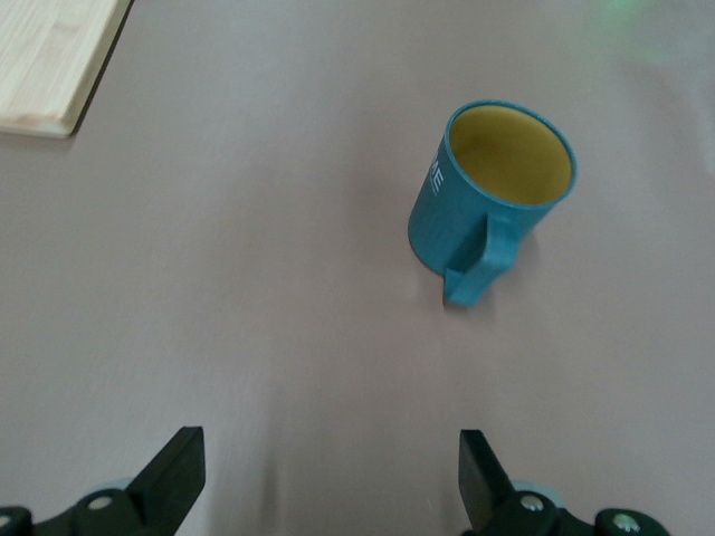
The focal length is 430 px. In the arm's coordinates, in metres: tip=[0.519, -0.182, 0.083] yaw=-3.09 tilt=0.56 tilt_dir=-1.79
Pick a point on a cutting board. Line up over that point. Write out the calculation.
Cutting board: at (56, 41)
Where the gripper would land: (319, 450)
Gap right in the picture ≈ -0.213 m
Gap up in the picture ≈ 0.297 m
Picture right, in the arm's axes = (cos(yaw), sin(yaw)) = (cos(-3.09), sin(-3.09)) = (-0.999, -0.052)
Picture up, in the arm's axes = (-sin(yaw), cos(yaw)) = (0.052, -0.999)
Move = gap right * picture right + gap up * picture up = -0.213 * (-0.999, -0.052) + 0.297 * (0.052, -0.999) = (0.228, -0.286) m
Goal = tip + move = (0.519, -0.182) + (0.228, -0.286) = (0.747, -0.468) m
Distance to move = sqrt(0.228^2 + (-0.286)^2) = 0.366 m
Lined up to begin with (within 0.02 m)? 0.366 >= 0.02, so no
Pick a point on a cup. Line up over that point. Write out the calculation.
Cup: at (503, 168)
Where the gripper would land: (319, 450)
Gap right in the picture ≈ 0.118 m
Gap up in the picture ≈ 0.177 m
Picture right, in the arm's axes = (cos(yaw), sin(yaw)) = (cos(-3.09), sin(-3.09)) = (-0.999, -0.052)
Picture up, in the arm's axes = (-sin(yaw), cos(yaw)) = (0.052, -0.999)
Move = gap right * picture right + gap up * picture up = 0.118 * (-0.999, -0.052) + 0.177 * (0.052, -0.999) = (-0.109, -0.183) m
Goal = tip + move = (0.519, -0.182) + (-0.109, -0.183) = (0.410, -0.365) m
Distance to move = sqrt((-0.109)^2 + (-0.183)^2) = 0.213 m
Lined up to begin with (within 0.02 m)? 0.213 >= 0.02, so no
